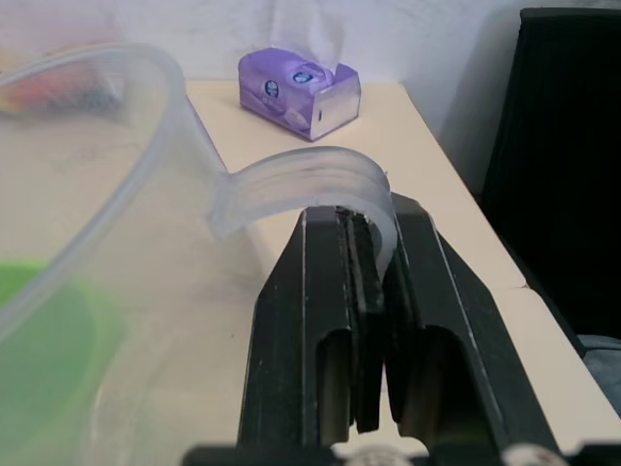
The spot at x=142, y=29 appears at a camera distance of 21 inches.
Comparing the spot at x=458, y=55 with the spot at x=357, y=129, the nearer to the camera is the spot at x=357, y=129.
The 3D distance between the spot at x=357, y=129 and the spot at x=441, y=158 comes to 4 inches.
Seen from the camera, the spot at x=336, y=102 lies further off than the spot at x=410, y=374 by about 17 inches.
distance from the spot at x=458, y=55 to the spot at x=271, y=123 is roughly 13 inches
The camera is separated from the spot at x=271, y=123 by 21 inches.
The camera sees the spot at x=441, y=158 at a depth of 19 inches.
